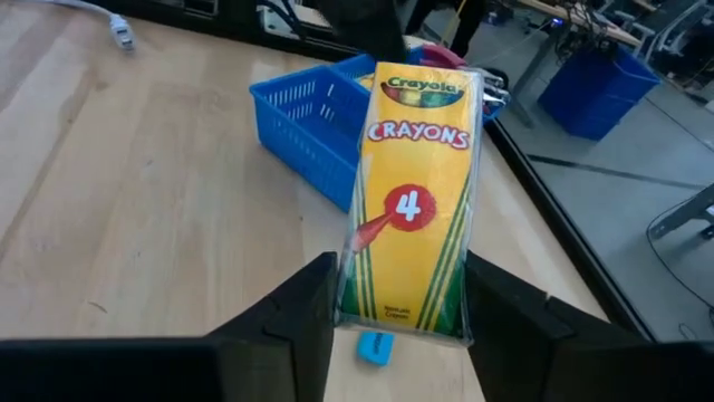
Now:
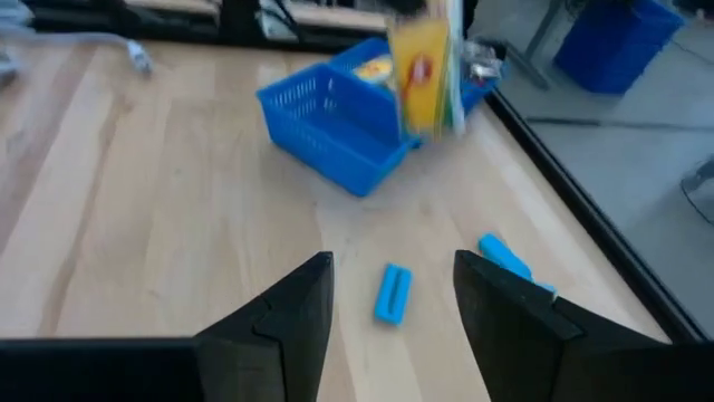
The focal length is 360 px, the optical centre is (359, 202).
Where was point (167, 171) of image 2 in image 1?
[137, 161]
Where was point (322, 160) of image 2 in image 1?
[314, 169]
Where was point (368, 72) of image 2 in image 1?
[372, 83]
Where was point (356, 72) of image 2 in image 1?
[359, 81]
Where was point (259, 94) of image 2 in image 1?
[253, 89]
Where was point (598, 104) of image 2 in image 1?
[576, 147]
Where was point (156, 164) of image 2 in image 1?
[125, 152]
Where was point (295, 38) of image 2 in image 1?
[296, 37]
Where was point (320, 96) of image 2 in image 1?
[318, 101]
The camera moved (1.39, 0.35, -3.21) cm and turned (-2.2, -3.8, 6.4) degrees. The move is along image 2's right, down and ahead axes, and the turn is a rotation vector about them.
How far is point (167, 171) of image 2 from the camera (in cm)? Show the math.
Same point in image 1: (137, 161)
Lens distortion: small
Without the rotation = (137, 161) rotated by (2.2, 3.8, -6.4) degrees = (164, 172)
Shift in x = 164 - 167 = -3 px, too small to triangulate
Depth: about 34.1 cm
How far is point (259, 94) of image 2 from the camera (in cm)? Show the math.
Same point in image 1: (253, 89)
Lens distortion: small
Without the rotation = (253, 89) rotated by (2.2, 3.8, -6.4) degrees = (265, 87)
Shift in y = 87 - 94 = -7 px, too small to triangulate
Depth: about 35.6 cm
